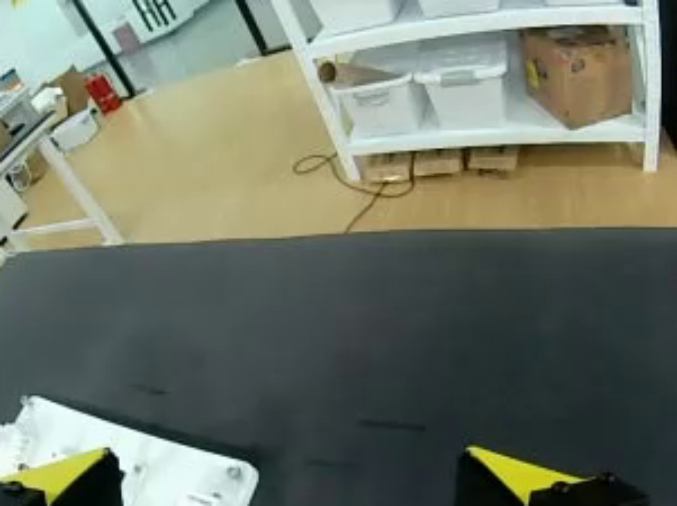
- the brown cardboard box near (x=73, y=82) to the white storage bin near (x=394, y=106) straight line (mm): 2955
